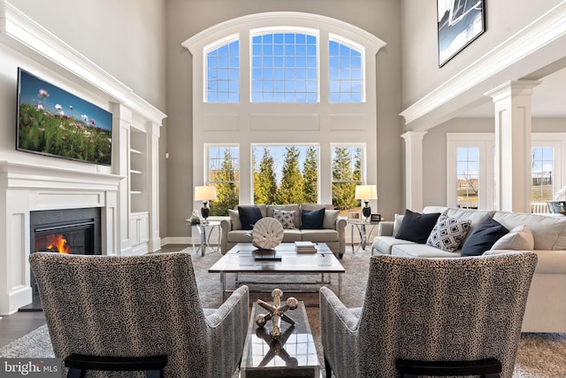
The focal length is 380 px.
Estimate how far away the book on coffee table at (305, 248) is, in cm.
406.2
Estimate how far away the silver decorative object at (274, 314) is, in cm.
168.3
